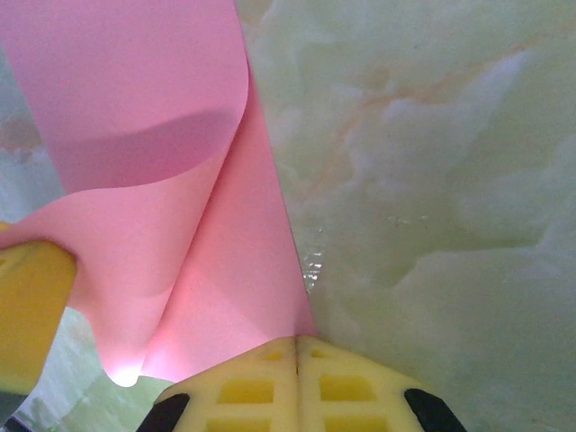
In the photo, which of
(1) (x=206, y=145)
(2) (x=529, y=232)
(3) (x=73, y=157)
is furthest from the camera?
(3) (x=73, y=157)

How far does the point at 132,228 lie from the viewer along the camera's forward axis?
0.305 feet

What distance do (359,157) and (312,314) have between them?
1.66 inches

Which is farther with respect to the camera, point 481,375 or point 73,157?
point 73,157

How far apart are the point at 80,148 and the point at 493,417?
139 millimetres

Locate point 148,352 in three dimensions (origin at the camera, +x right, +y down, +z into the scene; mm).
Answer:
(-56, 54, 138)

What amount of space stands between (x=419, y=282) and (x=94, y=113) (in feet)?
0.344

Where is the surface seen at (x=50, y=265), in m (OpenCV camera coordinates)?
(-0.067, 0.014, 0.097)

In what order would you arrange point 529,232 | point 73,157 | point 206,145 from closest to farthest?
point 529,232 < point 206,145 < point 73,157

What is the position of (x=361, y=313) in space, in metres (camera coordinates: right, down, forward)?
(0.016, 0.022, 0.079)

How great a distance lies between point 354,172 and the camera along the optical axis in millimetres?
68

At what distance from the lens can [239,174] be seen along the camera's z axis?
0.083 metres

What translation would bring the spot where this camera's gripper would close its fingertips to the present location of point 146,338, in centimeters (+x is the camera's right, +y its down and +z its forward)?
(-5.3, 0.7, 3.2)

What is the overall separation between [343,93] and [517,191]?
1.30 inches

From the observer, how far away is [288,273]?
0.283ft

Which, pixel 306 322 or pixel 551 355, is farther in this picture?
pixel 306 322

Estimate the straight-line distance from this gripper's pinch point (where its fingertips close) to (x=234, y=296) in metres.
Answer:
0.023

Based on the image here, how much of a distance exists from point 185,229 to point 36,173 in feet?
0.322

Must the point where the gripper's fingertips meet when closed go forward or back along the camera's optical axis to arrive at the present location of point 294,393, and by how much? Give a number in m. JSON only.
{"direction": "back", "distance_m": 0.029}

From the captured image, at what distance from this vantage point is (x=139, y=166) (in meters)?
0.104

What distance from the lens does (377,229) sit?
70 mm

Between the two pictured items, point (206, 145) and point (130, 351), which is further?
point (130, 351)

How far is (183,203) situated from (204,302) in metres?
0.035

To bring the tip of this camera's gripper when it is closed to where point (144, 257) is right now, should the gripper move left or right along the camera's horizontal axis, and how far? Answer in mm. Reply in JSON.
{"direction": "left", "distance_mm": 43}

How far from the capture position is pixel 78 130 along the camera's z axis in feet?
0.381

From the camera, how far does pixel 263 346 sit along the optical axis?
8.3 cm

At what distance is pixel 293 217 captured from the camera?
8.0 cm
